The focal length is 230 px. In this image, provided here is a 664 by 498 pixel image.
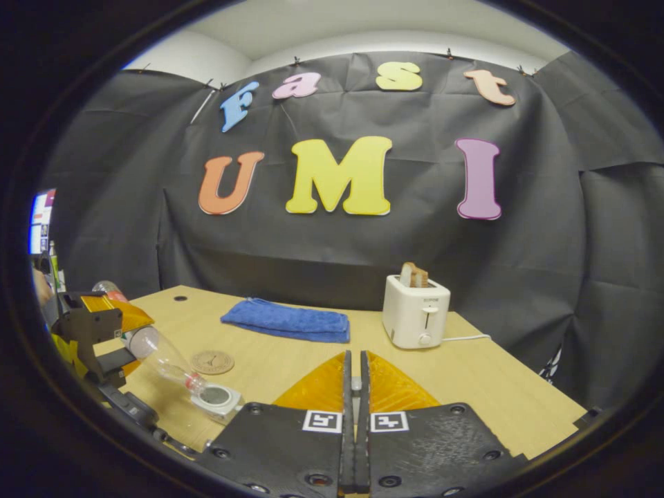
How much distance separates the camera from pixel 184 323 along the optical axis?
49.2cm

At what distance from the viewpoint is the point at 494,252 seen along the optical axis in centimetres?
51.9

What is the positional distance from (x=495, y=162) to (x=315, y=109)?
695 mm

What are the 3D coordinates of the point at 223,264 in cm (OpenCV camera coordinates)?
(-42.0, 6.5, 78.4)

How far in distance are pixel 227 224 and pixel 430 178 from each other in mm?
730

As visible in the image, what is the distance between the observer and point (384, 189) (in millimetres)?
640

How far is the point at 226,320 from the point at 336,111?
88.8 centimetres

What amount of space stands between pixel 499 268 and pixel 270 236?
74.5cm

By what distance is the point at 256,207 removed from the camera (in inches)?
29.97

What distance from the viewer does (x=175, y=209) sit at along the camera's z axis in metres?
0.84

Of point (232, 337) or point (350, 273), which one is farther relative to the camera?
point (350, 273)

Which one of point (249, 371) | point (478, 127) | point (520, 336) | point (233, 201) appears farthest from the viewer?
point (233, 201)

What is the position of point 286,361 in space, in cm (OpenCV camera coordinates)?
(-10.1, 25.7, 39.3)

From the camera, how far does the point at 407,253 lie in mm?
620

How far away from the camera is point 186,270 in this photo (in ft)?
2.81

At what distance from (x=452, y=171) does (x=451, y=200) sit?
0.355 ft

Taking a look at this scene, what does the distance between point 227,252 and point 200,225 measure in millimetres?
204

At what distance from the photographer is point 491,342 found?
39.3 centimetres

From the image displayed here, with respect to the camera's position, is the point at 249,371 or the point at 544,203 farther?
the point at 544,203

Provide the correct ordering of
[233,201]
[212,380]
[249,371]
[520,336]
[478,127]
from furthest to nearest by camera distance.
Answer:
[233,201] → [478,127] → [520,336] → [249,371] → [212,380]

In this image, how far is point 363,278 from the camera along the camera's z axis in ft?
2.19

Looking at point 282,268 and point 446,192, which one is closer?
point 446,192

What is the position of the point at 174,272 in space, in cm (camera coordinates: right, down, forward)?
(-75.8, 12.0, 85.8)
